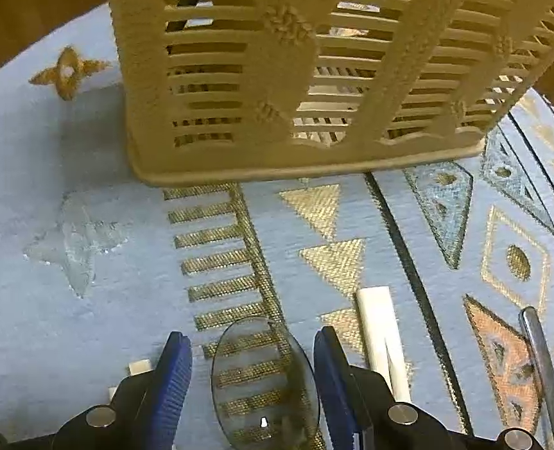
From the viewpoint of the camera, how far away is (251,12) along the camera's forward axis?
0.290ft

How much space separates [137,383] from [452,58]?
13.8cm

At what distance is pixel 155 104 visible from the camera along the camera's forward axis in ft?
0.369

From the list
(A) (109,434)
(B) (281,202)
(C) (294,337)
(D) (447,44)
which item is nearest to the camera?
(A) (109,434)

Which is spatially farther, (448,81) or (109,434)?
(448,81)

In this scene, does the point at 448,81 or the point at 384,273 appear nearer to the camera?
the point at 448,81

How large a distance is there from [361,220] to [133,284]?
92mm

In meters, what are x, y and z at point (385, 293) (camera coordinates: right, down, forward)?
(0.042, 0.026, 0.147)

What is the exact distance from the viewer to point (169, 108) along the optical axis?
11.6 centimetres

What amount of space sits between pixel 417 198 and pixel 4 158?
187 millimetres

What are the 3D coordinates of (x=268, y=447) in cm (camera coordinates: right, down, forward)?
(-0.2, 7.3, 11.5)

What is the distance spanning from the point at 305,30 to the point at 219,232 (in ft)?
0.262

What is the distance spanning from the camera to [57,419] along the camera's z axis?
10.5 centimetres

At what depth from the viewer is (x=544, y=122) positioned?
0.227 meters

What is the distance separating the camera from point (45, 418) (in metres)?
0.104

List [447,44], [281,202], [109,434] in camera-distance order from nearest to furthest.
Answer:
[109,434] → [447,44] → [281,202]

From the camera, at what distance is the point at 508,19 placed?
0.331 ft

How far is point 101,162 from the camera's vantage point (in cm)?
15.1

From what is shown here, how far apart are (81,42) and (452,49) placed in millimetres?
185

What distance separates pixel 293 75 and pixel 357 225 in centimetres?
7.0

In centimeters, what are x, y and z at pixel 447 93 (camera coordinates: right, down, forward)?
(6.5, -5.0, 13.5)

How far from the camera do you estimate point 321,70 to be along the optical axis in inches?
4.70

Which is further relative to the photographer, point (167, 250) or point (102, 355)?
point (167, 250)
